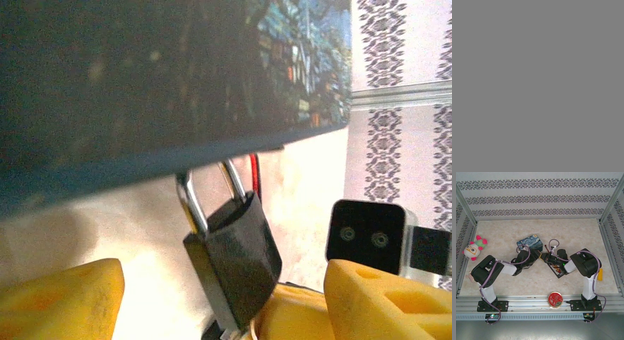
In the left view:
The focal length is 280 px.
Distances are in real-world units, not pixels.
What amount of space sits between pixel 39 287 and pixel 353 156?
0.727m

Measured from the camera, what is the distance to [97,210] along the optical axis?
4.15 inches

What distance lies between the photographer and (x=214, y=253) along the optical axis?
0.226ft

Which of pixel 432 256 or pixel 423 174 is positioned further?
pixel 423 174

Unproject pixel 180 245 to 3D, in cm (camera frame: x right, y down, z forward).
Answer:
(-2.2, 3.8, 14.7)

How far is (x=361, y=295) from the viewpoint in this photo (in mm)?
71

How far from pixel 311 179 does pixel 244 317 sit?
1.043 ft

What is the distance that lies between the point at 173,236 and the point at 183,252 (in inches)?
0.52

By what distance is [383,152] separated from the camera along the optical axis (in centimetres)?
65.9

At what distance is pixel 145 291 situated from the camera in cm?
12.7

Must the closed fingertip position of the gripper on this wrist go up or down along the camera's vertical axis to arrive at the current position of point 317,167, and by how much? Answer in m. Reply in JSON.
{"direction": "up", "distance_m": 0.041}

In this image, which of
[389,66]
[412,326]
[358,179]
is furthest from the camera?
[358,179]

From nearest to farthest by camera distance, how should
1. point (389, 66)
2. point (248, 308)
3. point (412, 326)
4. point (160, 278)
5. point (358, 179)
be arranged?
point (412, 326) < point (248, 308) < point (160, 278) < point (389, 66) < point (358, 179)

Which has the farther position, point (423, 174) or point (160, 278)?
point (423, 174)

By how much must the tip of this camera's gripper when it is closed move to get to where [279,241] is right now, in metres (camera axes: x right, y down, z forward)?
(0.056, 0.033, 0.179)

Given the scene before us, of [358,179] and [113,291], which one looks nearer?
[113,291]

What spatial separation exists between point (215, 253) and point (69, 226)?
0.058 m

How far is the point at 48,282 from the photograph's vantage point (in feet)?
0.240

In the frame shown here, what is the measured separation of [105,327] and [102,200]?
4.5cm

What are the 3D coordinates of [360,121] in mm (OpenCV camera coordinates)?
(356, -130, 707)

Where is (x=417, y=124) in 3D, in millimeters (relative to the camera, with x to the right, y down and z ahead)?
(458, -112, 640)

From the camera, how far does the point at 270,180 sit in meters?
0.249

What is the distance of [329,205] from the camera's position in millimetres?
478

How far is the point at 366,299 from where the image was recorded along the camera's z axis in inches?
2.68

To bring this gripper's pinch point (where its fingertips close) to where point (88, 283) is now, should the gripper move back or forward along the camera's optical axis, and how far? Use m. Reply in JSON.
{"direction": "back", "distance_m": 0.020}

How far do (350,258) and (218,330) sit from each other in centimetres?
9.0

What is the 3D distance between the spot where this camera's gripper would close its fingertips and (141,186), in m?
0.054
